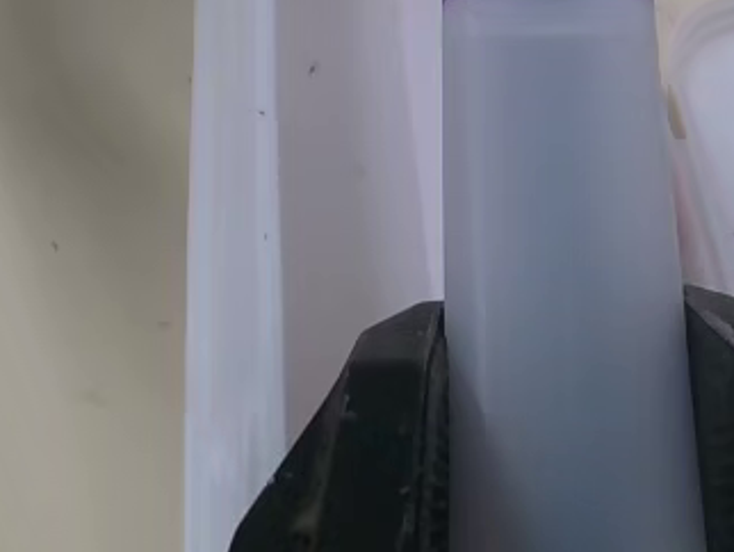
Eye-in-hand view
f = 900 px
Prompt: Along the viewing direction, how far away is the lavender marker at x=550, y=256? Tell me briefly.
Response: The lavender marker at x=550, y=256 appears at a camera distance of 8.6 centimetres.

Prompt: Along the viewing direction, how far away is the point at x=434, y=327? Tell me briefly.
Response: The point at x=434, y=327 appears at a camera distance of 8.5 centimetres.

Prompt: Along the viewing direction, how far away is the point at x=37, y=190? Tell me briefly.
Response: The point at x=37, y=190 appears at a camera distance of 22.8 centimetres.

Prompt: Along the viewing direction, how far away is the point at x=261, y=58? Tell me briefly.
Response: The point at x=261, y=58 appears at a camera distance of 12.9 centimetres.

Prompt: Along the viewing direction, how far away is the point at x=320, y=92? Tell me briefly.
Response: The point at x=320, y=92 appears at a camera distance of 13.2 centimetres.

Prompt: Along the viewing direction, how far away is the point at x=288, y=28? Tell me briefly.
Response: The point at x=288, y=28 appears at a camera distance of 13.2 centimetres.

